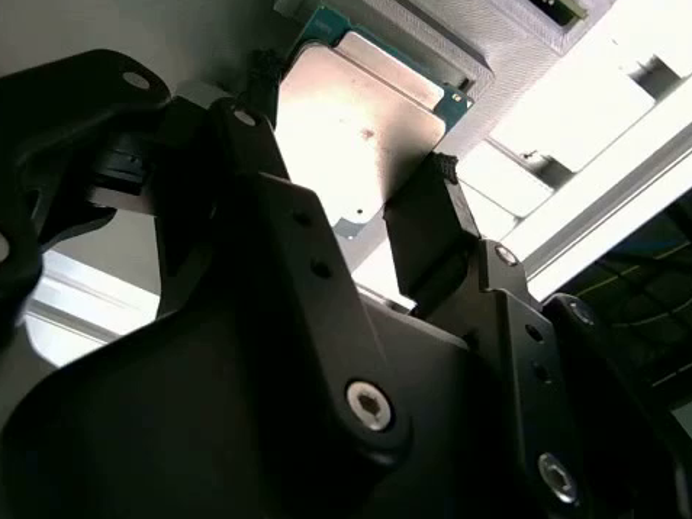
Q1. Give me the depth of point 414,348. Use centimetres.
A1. 9.3 cm from the camera.

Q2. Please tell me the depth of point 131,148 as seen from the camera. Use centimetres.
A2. I'd say 10.1 cm.

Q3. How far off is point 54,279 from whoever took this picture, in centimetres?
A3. Looks like 21.2 cm.

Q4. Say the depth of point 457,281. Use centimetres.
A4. 13.0 cm.

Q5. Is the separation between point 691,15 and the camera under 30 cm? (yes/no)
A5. Yes

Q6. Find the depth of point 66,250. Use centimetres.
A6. Somewhere near 19.5 cm.

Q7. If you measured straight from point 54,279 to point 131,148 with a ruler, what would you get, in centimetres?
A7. It's about 13.6 cm.

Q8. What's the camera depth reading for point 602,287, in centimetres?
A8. Close to 137.5 cm.

